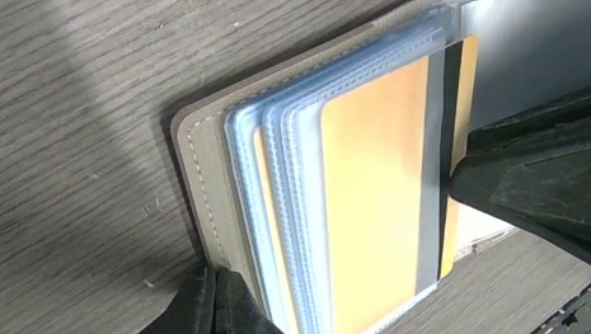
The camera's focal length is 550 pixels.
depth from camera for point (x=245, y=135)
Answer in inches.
~5.0 inches
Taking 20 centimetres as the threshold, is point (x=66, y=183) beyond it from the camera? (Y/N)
N
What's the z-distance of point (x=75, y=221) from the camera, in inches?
~4.6 inches
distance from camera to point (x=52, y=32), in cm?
~10.0 centimetres
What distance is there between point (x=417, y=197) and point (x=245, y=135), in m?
~0.064 metres
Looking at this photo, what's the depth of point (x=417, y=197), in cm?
~16.8 centimetres
